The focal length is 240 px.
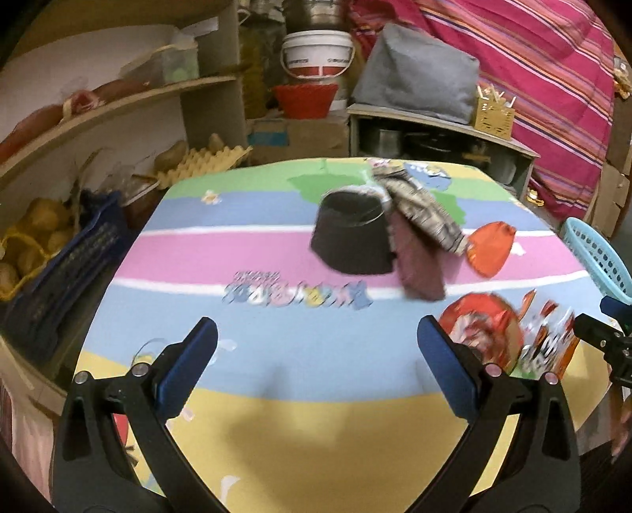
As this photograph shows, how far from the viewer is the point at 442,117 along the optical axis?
714 mm

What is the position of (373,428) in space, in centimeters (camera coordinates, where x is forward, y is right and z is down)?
(12.9, 3.9, 12.0)

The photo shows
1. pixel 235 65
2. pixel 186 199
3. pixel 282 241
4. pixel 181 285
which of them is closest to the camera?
pixel 181 285

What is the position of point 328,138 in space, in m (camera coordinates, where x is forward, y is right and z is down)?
(0.698, 0.039, -0.347)

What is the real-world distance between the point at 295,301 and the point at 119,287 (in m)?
0.221

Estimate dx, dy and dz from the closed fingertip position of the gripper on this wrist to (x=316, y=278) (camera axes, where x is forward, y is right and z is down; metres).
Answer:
(0.109, 0.001, -0.008)

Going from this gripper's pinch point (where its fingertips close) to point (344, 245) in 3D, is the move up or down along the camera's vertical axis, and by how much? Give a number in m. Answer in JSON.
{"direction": "up", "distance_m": 0.040}

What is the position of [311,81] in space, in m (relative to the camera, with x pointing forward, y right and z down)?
(0.803, -0.015, -0.678)

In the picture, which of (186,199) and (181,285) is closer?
(181,285)

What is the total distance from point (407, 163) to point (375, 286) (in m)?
0.350

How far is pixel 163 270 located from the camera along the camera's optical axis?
25.0 centimetres

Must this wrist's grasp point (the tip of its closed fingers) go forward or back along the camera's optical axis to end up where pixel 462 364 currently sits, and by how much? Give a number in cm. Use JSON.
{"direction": "back", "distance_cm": 6.3}

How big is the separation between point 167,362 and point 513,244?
396mm

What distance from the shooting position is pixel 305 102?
0.700 metres

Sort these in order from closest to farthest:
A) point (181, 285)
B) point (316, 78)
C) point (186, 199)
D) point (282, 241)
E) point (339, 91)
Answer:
point (181, 285)
point (282, 241)
point (186, 199)
point (316, 78)
point (339, 91)

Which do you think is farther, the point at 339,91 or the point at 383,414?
the point at 339,91

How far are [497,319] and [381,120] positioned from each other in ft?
2.964

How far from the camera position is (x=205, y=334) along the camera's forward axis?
94 millimetres

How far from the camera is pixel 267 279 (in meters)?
0.240

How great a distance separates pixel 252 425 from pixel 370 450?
3.20 inches

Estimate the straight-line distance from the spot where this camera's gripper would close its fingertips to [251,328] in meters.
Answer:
0.091

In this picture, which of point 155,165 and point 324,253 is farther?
point 155,165

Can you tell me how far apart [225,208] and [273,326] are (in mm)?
222

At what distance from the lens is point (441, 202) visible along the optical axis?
13.99 inches

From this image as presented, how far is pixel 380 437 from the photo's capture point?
0.124m

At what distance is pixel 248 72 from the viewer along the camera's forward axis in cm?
71.1

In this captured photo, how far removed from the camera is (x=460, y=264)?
0.245 meters
